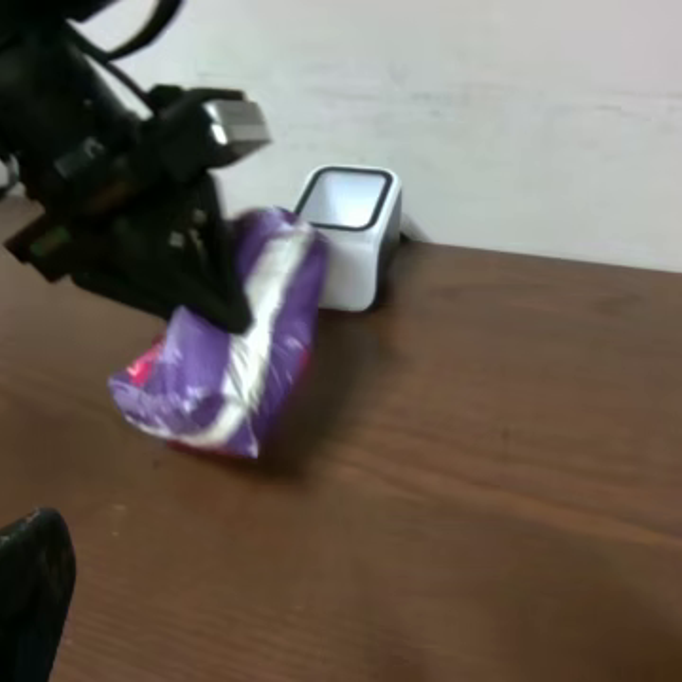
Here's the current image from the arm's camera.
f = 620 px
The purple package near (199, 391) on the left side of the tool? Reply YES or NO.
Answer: YES
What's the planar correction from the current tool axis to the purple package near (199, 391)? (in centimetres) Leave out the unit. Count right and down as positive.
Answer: [-8.6, 7.7]
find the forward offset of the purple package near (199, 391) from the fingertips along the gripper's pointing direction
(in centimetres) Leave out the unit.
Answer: 19.0
